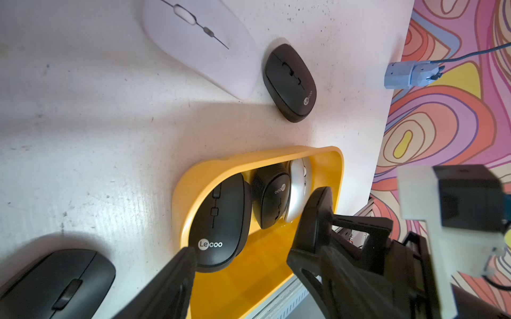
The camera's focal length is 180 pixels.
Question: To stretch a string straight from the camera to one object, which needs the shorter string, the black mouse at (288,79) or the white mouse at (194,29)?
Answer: The white mouse

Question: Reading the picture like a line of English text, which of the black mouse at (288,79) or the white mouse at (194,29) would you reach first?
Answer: The white mouse

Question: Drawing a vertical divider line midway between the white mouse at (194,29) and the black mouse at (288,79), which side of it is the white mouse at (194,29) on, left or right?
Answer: Left

